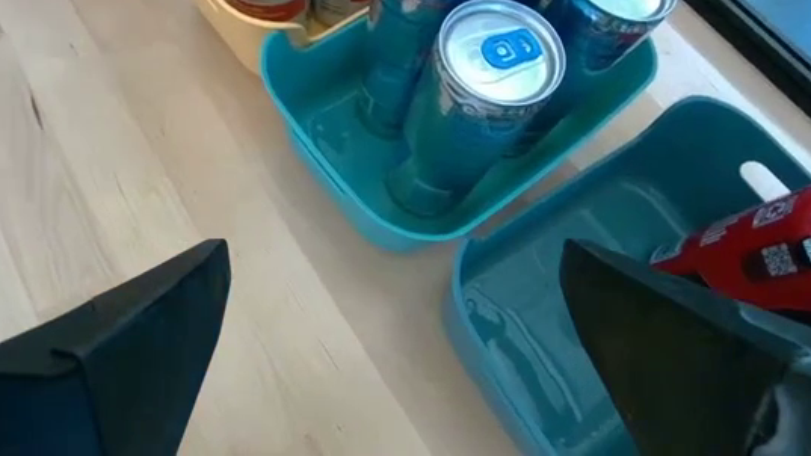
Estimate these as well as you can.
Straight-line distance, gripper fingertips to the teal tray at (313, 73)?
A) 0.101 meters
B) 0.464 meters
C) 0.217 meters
C)
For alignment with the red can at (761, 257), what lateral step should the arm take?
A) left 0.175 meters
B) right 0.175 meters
B)
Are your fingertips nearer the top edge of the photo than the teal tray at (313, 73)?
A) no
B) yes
A)
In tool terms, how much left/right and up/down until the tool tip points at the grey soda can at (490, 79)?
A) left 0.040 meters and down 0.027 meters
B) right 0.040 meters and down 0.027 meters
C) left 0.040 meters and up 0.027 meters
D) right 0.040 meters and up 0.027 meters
D)
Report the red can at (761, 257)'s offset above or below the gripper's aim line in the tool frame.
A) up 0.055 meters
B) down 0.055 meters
B)
